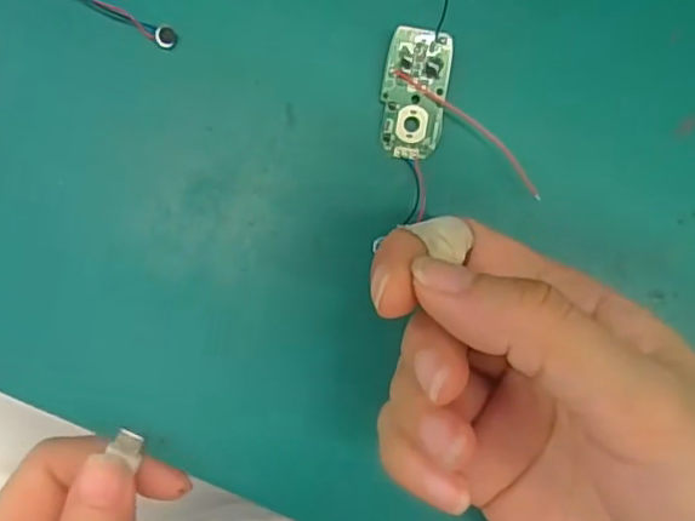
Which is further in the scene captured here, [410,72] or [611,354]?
[410,72]

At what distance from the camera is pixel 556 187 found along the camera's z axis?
13.93 inches

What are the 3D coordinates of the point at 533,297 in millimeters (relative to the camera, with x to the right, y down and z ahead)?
(41, 8, 151)

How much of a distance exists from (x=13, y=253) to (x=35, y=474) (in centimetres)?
6.7

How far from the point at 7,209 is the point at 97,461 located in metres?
0.08

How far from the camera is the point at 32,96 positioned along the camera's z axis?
211 mm

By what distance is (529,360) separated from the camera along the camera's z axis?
0.493 ft

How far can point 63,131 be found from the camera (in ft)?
0.70

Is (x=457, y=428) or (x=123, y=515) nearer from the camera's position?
(x=457, y=428)

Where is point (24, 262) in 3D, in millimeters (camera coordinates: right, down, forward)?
(-100, 1, 212)

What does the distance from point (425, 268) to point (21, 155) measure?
0.13 m

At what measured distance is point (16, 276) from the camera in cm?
21.2

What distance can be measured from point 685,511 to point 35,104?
206mm

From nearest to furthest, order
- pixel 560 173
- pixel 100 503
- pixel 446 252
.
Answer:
pixel 446 252 < pixel 100 503 < pixel 560 173

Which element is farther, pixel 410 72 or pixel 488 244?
pixel 410 72

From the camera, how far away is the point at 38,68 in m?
0.21

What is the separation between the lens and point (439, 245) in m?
0.18

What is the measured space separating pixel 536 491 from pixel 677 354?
0.05 meters

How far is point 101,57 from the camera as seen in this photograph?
210 mm

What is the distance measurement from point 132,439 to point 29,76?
4.51 inches

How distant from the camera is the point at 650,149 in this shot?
33.1cm

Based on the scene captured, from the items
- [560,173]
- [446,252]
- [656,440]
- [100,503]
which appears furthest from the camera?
[560,173]

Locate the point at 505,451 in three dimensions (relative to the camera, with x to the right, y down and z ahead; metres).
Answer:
(0.043, 0.052, 0.187)
